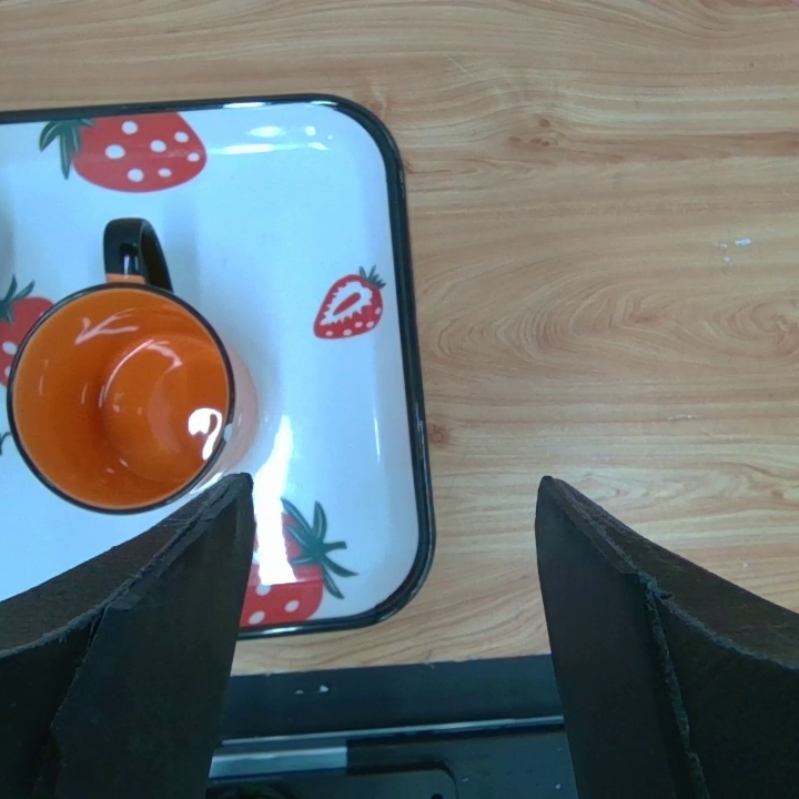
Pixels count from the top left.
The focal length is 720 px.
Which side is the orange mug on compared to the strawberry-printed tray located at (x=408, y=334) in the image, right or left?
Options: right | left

left

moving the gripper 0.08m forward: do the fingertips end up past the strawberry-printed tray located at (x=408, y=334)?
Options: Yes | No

No

